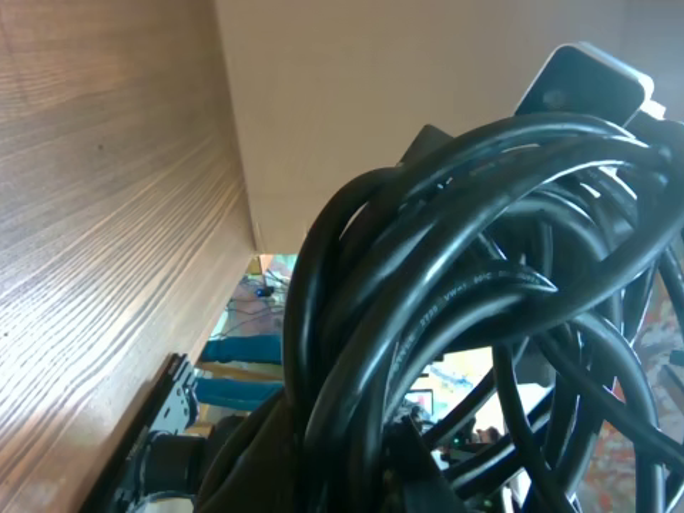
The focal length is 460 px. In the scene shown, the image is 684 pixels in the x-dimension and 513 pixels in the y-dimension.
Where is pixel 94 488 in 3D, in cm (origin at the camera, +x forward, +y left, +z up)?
(46.4, 25.2, -23.6)

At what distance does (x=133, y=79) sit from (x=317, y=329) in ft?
1.797

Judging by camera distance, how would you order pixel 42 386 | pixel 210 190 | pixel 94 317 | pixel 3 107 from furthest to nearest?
1. pixel 210 190
2. pixel 94 317
3. pixel 42 386
4. pixel 3 107

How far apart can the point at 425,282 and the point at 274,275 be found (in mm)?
2682

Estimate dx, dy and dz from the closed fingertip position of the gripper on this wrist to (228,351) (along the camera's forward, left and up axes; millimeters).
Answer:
(2017, 518, -400)

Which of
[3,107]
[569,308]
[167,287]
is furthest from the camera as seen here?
[167,287]

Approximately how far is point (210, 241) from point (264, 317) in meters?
1.993

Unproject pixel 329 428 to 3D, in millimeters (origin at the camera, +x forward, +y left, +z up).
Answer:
(73, 2, -27)

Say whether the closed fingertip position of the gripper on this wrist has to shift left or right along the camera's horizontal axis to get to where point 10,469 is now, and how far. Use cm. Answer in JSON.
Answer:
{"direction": "left", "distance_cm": 26.3}

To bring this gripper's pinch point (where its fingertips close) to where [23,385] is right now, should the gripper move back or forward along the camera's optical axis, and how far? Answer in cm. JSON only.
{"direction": "forward", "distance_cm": 27.9}

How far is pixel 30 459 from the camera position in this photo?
1.259 ft

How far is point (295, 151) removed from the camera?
2.821 ft

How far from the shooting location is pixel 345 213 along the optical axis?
0.297ft

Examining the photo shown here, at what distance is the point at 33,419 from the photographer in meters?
0.385

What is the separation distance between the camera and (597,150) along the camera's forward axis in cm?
9.1

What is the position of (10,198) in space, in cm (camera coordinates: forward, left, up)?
(36.3, 26.4, 4.6)

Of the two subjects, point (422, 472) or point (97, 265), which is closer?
point (422, 472)

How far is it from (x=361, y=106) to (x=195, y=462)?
0.607 meters

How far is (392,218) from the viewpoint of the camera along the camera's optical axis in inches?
3.52

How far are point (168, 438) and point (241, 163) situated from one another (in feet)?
1.742

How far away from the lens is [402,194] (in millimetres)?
89

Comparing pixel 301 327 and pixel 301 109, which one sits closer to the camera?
pixel 301 327

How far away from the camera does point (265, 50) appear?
785 millimetres

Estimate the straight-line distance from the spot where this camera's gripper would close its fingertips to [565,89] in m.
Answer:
0.176

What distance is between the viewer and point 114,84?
496 millimetres

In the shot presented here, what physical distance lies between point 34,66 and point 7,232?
14.5 centimetres
